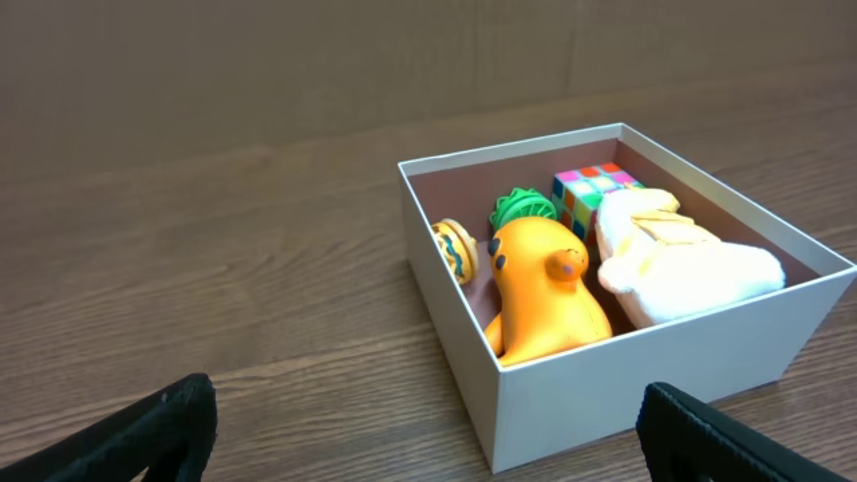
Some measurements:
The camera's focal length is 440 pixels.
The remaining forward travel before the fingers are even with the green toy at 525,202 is 25 cm.
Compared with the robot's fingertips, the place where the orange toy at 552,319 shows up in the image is higher.
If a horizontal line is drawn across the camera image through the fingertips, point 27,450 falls below it.
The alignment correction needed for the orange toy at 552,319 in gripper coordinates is 7 cm to the right and 7 cm down.
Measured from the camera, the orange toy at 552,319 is 23 cm away.
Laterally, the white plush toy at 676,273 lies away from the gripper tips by 14 cm to the right.
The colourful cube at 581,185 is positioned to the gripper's right.
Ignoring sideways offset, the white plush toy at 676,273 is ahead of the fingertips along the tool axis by 14 cm.
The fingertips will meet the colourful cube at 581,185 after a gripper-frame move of 12 cm to the right, 4 cm down and 26 cm forward.
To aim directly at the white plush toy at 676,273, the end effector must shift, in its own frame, down.
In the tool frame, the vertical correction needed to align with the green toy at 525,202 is 5 cm down.
